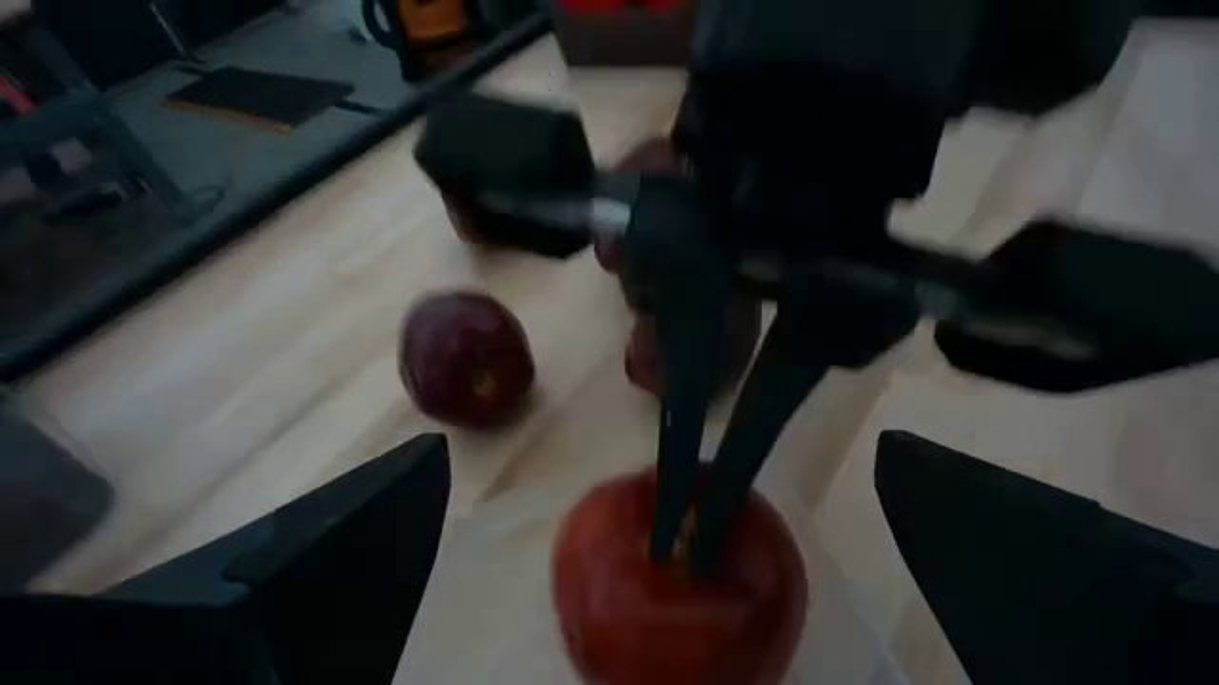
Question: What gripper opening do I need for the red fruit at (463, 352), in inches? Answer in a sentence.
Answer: The real-world width of the red fruit at (463, 352) is close to 2.7 inches.

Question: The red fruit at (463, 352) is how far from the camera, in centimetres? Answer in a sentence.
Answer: The red fruit at (463, 352) sits 30.8 centimetres from the camera.

